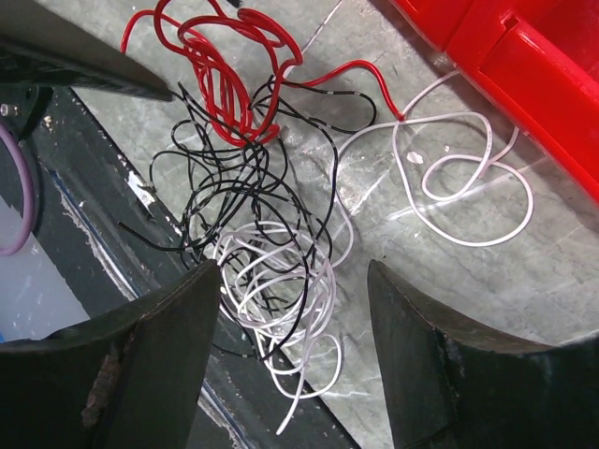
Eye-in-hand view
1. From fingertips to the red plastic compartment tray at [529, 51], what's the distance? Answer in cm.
around 11.2 cm
